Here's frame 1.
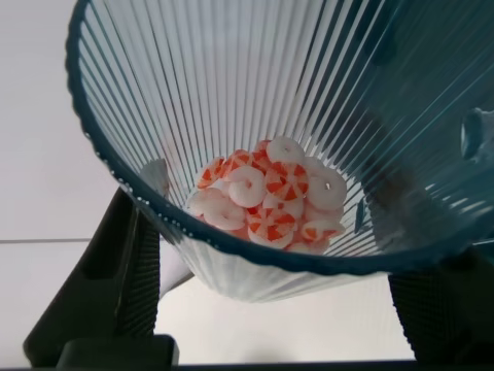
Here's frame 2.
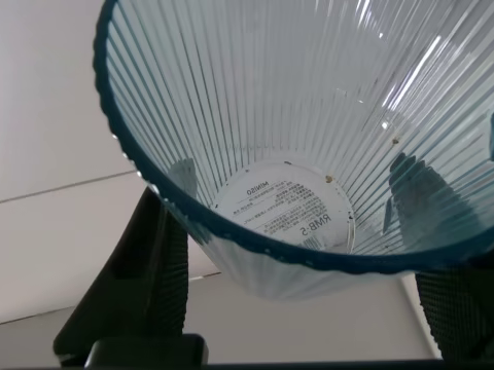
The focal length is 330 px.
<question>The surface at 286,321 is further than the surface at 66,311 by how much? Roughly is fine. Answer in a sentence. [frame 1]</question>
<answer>I'd say 0.26 meters.</answer>
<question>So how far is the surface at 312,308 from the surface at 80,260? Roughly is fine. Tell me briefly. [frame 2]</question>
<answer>Roughly 0.45 meters in a straight line.</answer>
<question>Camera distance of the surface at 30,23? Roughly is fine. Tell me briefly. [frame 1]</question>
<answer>Roughly 0.19 meters.</answer>
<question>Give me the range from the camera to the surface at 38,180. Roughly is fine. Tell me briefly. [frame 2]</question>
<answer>Approximately 0.42 meters.</answer>
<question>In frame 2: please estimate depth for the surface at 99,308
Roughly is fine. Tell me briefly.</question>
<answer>Close to 0.07 meters.</answer>
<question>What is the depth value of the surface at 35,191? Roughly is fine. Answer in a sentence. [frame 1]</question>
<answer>I'd estimate 0.27 meters.</answer>
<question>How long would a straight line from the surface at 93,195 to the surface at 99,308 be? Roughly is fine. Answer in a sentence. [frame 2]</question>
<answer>They're about 0.42 meters apart.</answer>
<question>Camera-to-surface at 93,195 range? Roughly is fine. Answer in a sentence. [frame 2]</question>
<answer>The surface at 93,195 sits about 0.45 meters away.</answer>
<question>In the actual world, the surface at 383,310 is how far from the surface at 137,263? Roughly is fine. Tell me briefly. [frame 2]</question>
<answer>Best guess: 0.70 meters.</answer>
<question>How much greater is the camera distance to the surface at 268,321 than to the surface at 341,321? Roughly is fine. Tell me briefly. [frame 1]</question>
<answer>0.07 meters more distance.</answer>
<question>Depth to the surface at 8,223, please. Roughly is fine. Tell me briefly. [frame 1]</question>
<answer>About 0.29 meters.</answer>
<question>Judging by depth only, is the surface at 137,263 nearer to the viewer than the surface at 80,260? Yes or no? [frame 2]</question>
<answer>yes</answer>
